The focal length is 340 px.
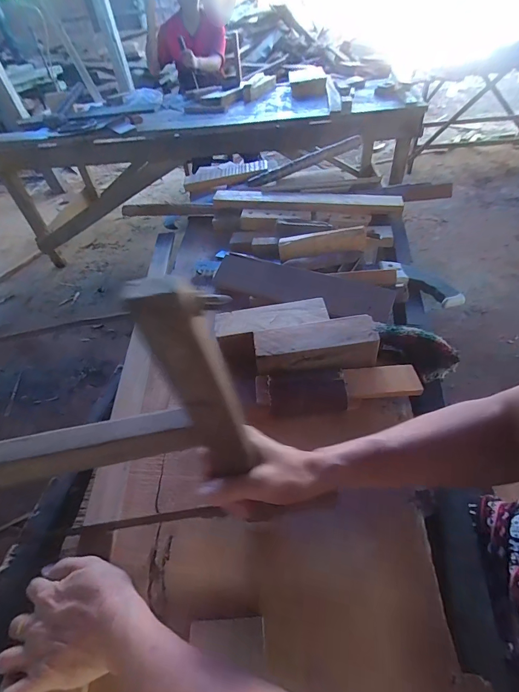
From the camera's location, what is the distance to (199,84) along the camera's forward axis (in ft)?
6.45

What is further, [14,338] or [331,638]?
[14,338]

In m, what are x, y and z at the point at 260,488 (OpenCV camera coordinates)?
(0.001, 0.117, 0.277)

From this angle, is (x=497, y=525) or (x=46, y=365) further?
(x=46, y=365)

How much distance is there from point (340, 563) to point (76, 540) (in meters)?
0.29

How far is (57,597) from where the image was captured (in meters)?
0.31

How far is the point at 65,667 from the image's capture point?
287mm

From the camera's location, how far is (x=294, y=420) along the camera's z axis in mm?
459

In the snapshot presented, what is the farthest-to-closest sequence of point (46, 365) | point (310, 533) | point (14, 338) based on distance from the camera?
point (14, 338)
point (46, 365)
point (310, 533)

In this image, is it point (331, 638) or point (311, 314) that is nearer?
point (331, 638)

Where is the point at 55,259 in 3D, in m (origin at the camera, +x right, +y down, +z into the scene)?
(-1.253, -0.530, 2.069)

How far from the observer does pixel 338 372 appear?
460 mm

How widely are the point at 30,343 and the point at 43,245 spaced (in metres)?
0.73

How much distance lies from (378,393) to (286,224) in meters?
0.45

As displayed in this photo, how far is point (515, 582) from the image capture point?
36.2 centimetres

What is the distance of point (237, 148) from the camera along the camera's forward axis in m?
1.65

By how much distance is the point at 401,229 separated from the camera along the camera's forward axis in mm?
758

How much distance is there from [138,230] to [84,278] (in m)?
0.54

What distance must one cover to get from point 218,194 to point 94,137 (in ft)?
4.00

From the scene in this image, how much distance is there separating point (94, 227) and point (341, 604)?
8.583 ft

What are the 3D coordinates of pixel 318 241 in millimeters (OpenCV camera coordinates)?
(119, -209, 676)

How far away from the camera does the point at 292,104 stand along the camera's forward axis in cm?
157.0

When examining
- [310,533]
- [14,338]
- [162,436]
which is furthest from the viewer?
[14,338]
